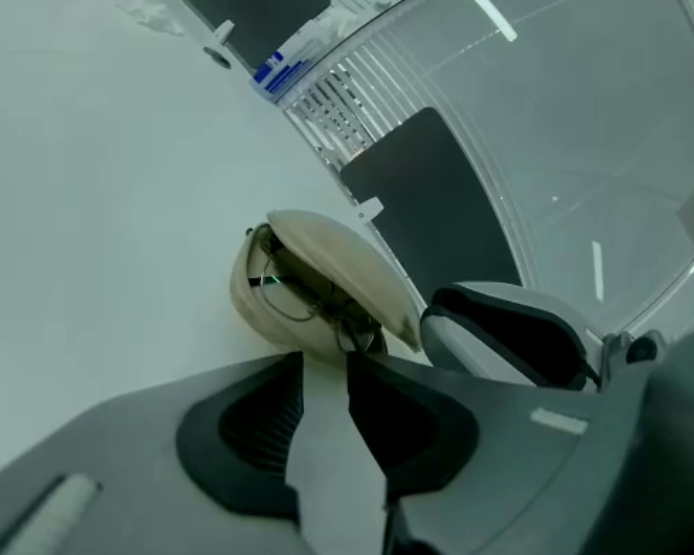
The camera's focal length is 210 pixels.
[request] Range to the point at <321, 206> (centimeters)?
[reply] 31.5 centimeters
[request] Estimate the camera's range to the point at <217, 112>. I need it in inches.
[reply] 7.4 inches
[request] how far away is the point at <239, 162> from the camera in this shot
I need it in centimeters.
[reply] 18.9 centimeters
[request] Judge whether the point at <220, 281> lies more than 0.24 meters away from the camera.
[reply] nope
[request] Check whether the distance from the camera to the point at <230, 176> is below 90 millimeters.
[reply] nope
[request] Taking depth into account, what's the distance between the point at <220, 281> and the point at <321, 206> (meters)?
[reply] 0.227 meters
